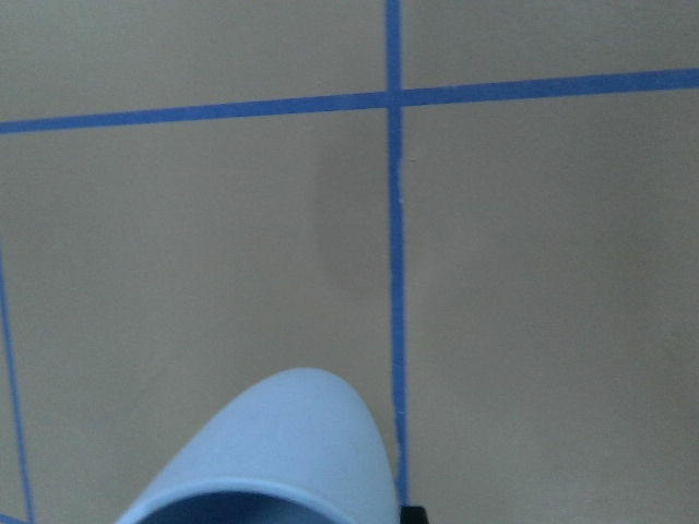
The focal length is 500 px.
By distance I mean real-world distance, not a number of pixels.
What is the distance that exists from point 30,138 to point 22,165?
25 millimetres

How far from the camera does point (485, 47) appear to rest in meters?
0.293

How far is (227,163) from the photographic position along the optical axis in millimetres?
358

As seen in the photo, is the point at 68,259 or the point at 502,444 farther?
the point at 68,259

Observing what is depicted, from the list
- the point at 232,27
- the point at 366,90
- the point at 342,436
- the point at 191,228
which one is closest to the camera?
the point at 342,436

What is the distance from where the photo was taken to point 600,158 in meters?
0.280

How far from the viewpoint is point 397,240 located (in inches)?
12.79

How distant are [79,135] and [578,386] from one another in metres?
0.404

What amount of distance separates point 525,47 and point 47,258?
1.317 ft

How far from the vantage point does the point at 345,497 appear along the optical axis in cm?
12.3

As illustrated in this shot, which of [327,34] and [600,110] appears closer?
[600,110]

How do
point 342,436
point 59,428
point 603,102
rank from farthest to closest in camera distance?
1. point 59,428
2. point 603,102
3. point 342,436

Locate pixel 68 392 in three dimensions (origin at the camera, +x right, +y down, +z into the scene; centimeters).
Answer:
(-24.7, 11.6, 44.1)

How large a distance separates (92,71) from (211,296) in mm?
196

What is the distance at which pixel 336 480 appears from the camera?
0.127 metres

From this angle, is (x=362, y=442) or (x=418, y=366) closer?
(x=362, y=442)

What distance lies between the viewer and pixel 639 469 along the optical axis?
0.294m

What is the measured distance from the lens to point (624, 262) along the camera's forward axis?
0.283 m

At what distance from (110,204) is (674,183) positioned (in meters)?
0.385

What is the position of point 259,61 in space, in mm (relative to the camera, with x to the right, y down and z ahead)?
(-61, -134, 340)

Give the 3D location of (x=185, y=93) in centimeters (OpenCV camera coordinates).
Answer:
(-11.8, -12.0, 36.2)

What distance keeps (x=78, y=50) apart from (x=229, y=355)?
263mm

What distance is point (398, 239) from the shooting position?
1.065ft
